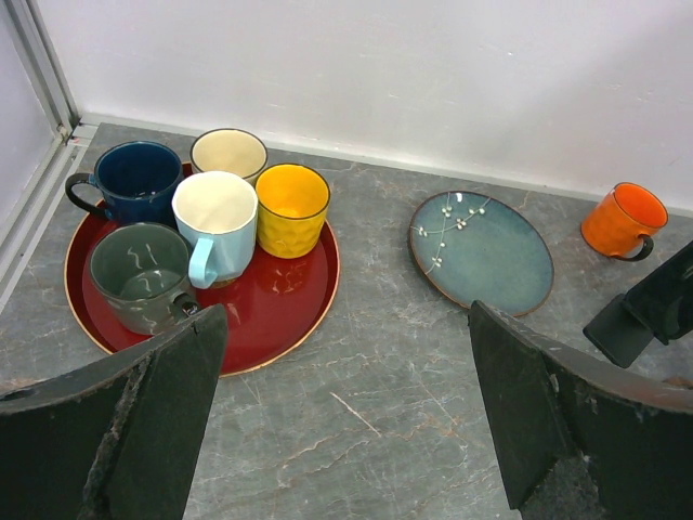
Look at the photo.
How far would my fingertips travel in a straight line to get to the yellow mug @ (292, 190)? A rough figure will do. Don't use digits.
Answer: forty centimetres
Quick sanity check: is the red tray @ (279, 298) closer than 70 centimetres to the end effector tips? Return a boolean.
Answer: true
